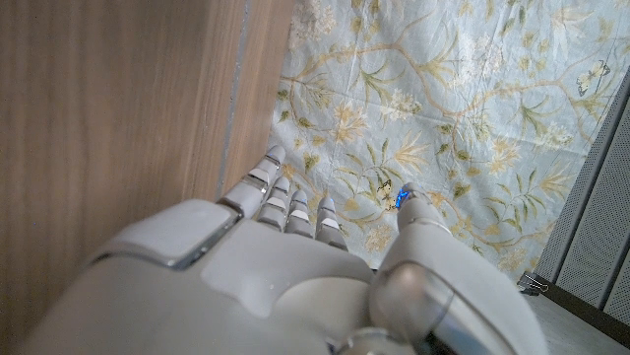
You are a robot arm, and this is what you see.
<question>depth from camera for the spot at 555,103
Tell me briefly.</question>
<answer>57.1 cm.</answer>
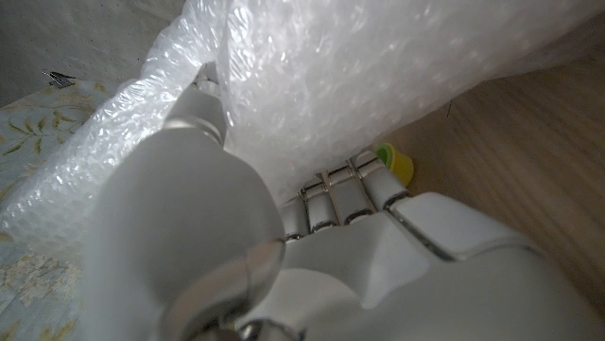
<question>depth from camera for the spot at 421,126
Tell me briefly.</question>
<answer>26.2 cm.</answer>
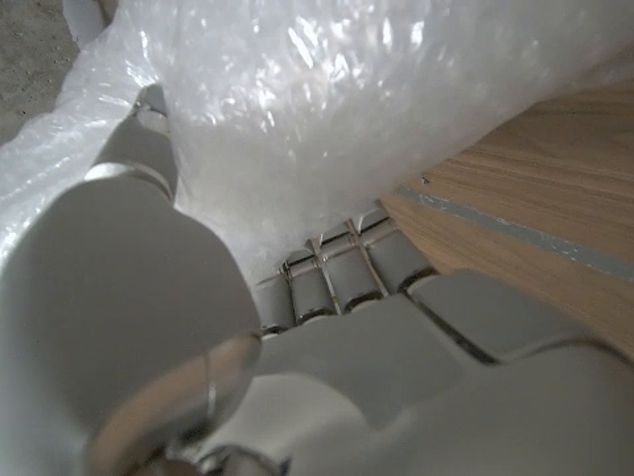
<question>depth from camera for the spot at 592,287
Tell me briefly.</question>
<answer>29.6 cm.</answer>
